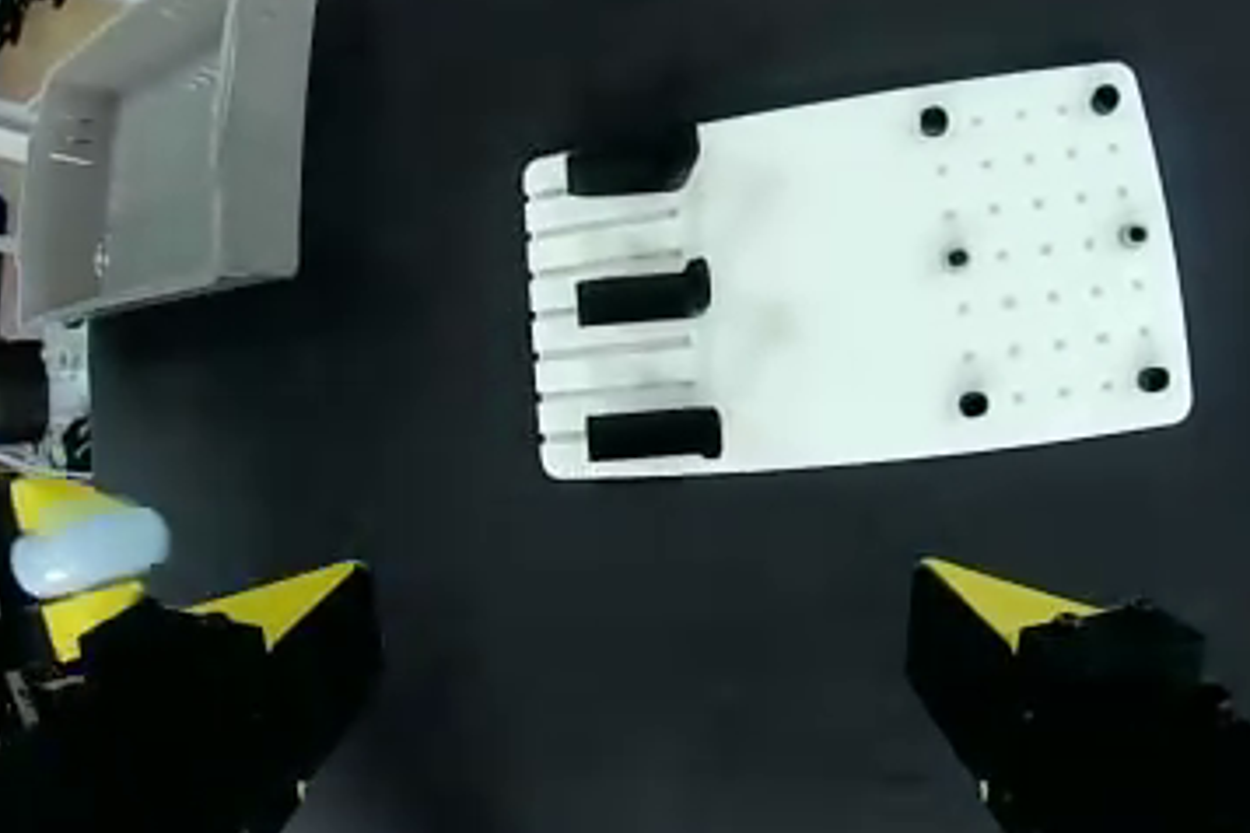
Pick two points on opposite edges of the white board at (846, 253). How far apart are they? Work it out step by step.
Physical span ≈ 15.7 cm
Endpoints: (827, 101), (873, 459)
Apparent span = √((873 - 827)² + (459 - 101)²) = 361 px
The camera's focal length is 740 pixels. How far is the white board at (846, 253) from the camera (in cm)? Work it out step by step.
Depth = focal length · physical span / apparent span = 740 · 15.7 / 361 = 32.2 cm
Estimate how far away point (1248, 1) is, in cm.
25.0
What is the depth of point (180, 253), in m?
0.49
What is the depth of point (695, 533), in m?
0.33
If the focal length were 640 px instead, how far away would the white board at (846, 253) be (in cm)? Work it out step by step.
Depth = focal length · physical span / apparent span = 640 · 15.7 / 361 = 27.8 cm
